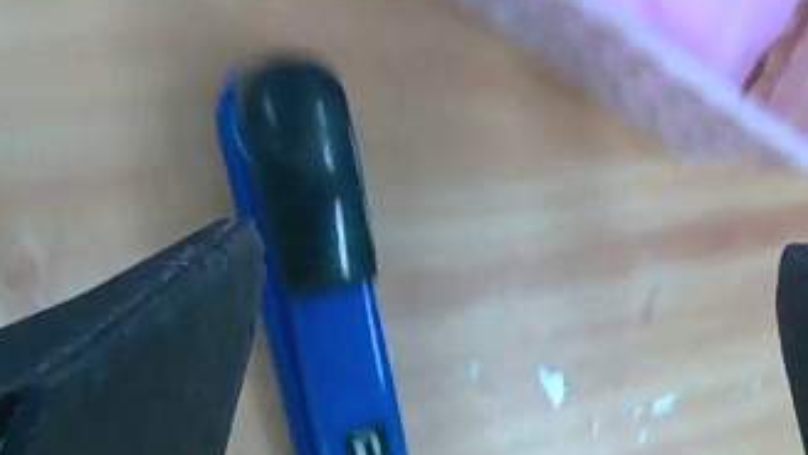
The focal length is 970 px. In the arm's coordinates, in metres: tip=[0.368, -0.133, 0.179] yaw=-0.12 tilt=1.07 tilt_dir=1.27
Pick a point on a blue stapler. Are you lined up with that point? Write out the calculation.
Blue stapler: pixel (287, 137)
Spot straight below the gripper: (383, 270)
Offset right in the picture ~ -0.028 m
Offset up in the picture ~ 0.033 m
Picture right, in the arm's axes = (cos(yaw), sin(yaw)) = (cos(-0.12), sin(-0.12)) = (0.993, -0.120)
Picture up, in the arm's axes = (-sin(yaw), cos(yaw)) = (0.120, 0.993)
Move = offset right * picture right + offset up * picture up = -0.028 * (0.993, -0.120) + 0.033 * (0.120, 0.993) = (-0.024, 0.036) m
Goal = tip + move = (0.368, -0.133) + (-0.024, 0.036) = (0.344, -0.097) m
Distance to move = sqrt((-0.024)**2 + 0.036**2) = 0.043 m
Lined up (within 0.02 m)? 0.043 >= 0.02, so no
